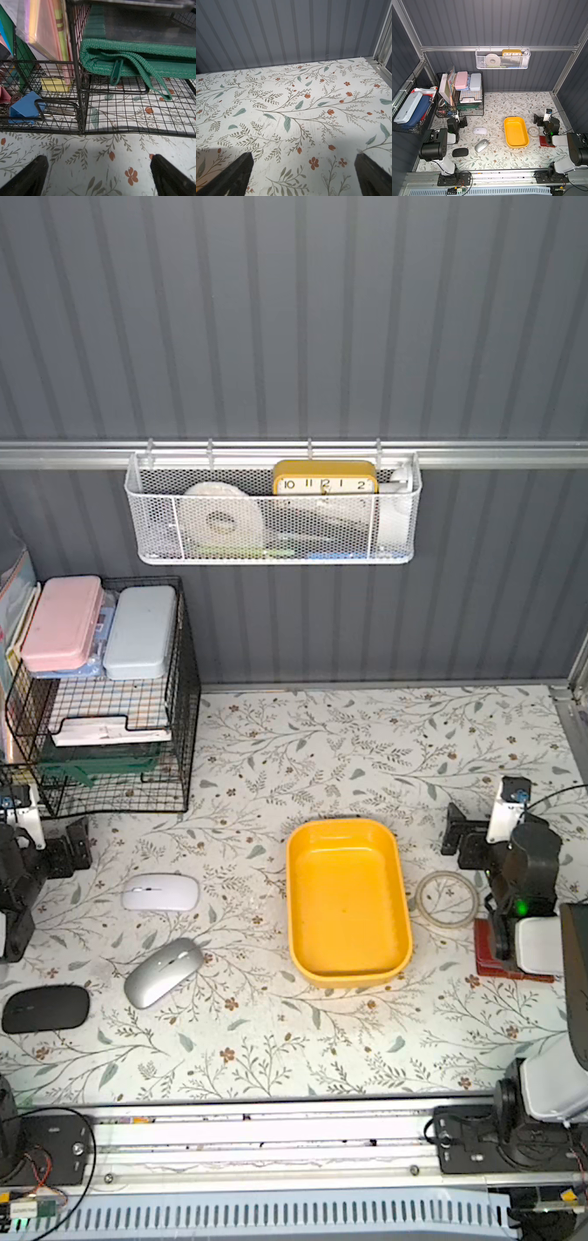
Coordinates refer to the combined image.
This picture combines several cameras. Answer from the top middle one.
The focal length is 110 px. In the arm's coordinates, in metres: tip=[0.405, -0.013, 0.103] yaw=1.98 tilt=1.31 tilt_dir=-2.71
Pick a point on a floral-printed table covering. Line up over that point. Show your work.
Floral-printed table covering: pixel (271, 122)
Going straight down, the gripper lands at: (311, 186)
Error right in the picture ≈ -0.083 m
Error up in the picture ≈ 0.107 m
Picture right, in the arm's axes = (cos(yaw), sin(yaw)) = (cos(1.98), sin(1.98)) = (-0.398, 0.917)
Picture up, in the arm's axes = (-sin(yaw), cos(yaw)) = (-0.917, -0.398)
Move = error right × picture right + error up × picture up = -0.083 × (-0.398, 0.917) + 0.107 × (-0.917, -0.398) = (-0.065, -0.119) m
Target = tip + move = (0.405, -0.013) + (-0.065, -0.119) = (0.340, -0.132) m
Distance to move = √((-0.065)² + (-0.119)²) = 0.136 m
Lined up before the move (within 0.02 m)? 0.136 ≥ 0.02, so no
